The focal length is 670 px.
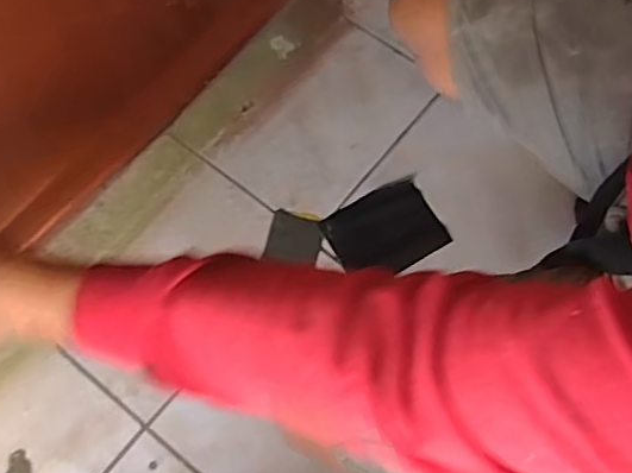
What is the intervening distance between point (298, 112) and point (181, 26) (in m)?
0.44

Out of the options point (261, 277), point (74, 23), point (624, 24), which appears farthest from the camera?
point (624, 24)

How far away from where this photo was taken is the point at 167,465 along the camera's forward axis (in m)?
0.79

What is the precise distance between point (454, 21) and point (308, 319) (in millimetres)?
411

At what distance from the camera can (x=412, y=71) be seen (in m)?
0.95

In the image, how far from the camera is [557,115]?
598 mm

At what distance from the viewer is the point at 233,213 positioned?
2.937ft

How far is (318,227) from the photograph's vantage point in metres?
0.87

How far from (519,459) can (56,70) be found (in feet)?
1.25

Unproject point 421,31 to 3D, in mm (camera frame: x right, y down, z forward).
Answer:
(109, -211, 681)

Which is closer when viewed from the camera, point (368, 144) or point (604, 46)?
point (604, 46)

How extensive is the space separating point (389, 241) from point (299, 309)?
20.70 inches

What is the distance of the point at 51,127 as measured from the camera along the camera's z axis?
48.5 centimetres

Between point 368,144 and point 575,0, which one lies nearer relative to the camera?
point 575,0

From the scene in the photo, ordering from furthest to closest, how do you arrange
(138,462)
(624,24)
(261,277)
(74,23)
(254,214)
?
(254,214) > (138,462) > (624,24) > (74,23) > (261,277)

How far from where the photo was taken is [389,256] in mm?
856

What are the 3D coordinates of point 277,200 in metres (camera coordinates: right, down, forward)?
(-0.050, -0.048, 0.896)

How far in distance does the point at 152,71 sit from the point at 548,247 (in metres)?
0.58

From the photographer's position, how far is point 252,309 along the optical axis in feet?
1.15

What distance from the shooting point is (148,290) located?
1.182ft

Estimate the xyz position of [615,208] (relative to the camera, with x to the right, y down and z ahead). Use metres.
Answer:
(0.248, -0.023, 0.537)

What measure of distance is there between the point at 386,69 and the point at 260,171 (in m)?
0.24

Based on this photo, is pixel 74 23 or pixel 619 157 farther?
pixel 619 157
